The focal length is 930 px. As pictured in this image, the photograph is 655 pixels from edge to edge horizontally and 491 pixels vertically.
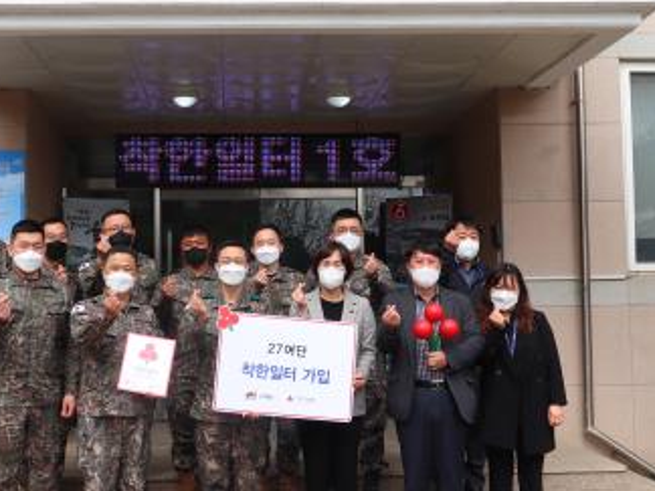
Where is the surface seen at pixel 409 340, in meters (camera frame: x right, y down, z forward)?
(0.49, 0.57, 5.68)

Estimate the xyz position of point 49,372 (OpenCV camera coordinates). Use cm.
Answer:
(-168, 77, 552)

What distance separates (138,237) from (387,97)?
303cm

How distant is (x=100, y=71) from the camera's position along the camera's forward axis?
7.39 m

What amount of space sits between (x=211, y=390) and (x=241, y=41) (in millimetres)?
2565

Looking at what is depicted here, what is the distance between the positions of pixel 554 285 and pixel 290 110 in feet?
9.81

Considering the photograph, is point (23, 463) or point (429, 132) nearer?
point (23, 463)

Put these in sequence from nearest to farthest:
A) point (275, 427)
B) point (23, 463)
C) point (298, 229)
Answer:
point (23, 463) → point (275, 427) → point (298, 229)

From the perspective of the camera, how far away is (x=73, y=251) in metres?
8.98

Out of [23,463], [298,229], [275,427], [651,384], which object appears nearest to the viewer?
[23,463]

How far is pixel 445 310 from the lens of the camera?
226 inches

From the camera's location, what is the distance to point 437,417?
5.68m

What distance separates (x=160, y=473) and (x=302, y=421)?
5.46 ft

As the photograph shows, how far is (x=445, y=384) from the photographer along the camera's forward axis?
569 centimetres

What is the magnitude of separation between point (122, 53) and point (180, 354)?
2.37 meters

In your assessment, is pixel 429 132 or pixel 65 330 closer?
pixel 65 330

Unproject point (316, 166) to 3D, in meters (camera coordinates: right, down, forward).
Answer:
(-0.12, -0.79, 9.28)

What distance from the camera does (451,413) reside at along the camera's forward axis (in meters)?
5.69

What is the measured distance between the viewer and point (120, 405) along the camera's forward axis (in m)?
5.38

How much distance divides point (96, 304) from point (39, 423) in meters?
0.83

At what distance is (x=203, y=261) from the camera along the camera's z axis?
6171 millimetres

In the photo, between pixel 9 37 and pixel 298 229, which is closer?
pixel 9 37

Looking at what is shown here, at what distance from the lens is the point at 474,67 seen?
25.1 feet
